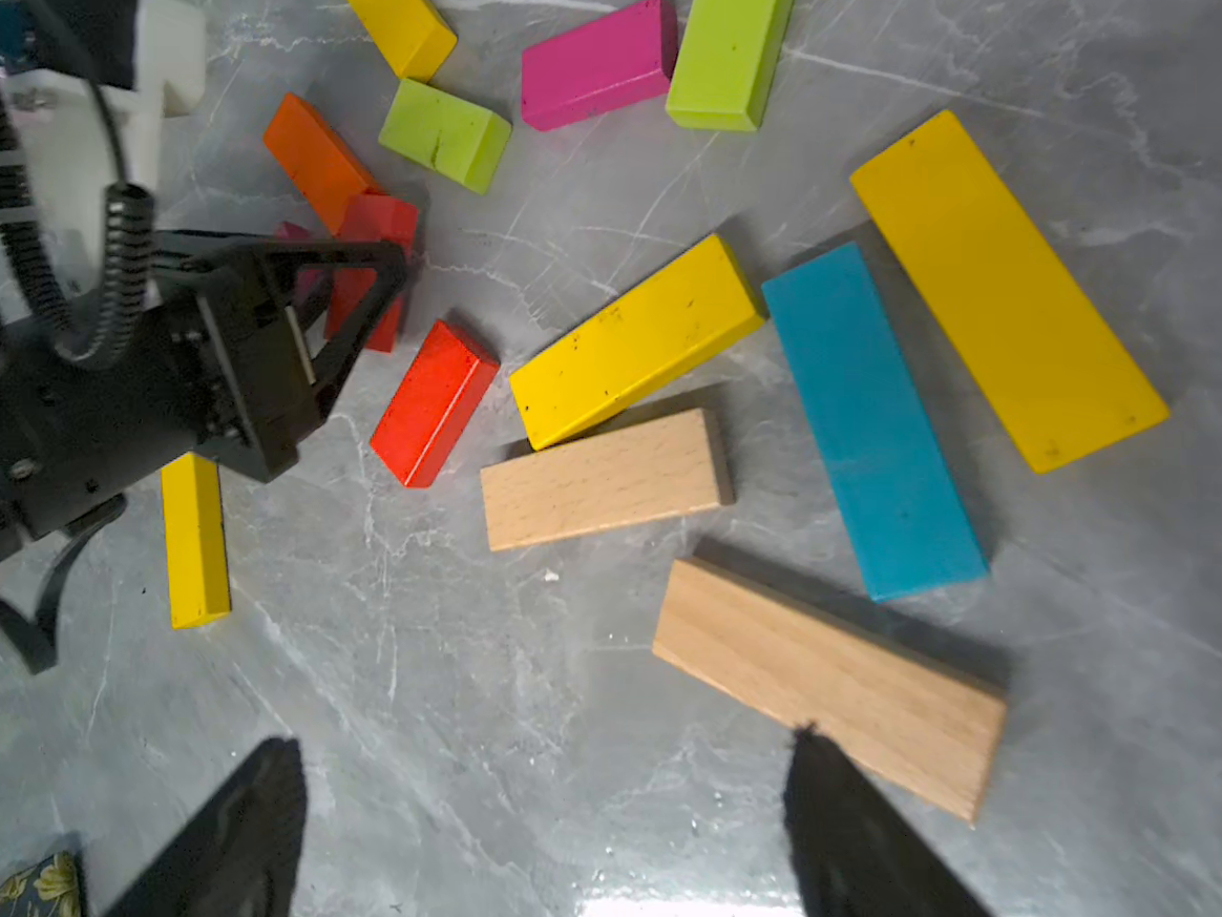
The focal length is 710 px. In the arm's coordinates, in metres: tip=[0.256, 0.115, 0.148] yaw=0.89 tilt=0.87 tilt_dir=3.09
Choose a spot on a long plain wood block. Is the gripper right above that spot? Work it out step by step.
Long plain wood block: pixel (829, 687)
Going straight down, the gripper lands at: (781, 653)
Error right in the image ≈ 0.012 m
Error up in the image ≈ -0.007 m
Image right, in the arm's axes = (cos(yaw), sin(yaw)) = (cos(0.89), sin(0.89)) = (0.629, 0.777)
Image up, in the arm's axes = (-sin(yaw), cos(yaw)) = (-0.777, 0.629)
Move = error right × image right + error up × image up = 0.012 × (0.629, 0.777) + (-0.007) × (-0.777, 0.629) = (0.013, 0.005) m
Goal = tip + move = (0.256, 0.115) + (0.013, 0.005) = (0.269, 0.120) m
Distance to move = √(0.013² + 0.005²) = 0.014 m
Lined up (within 0.02 m)? 0.014 < 0.02, so yes
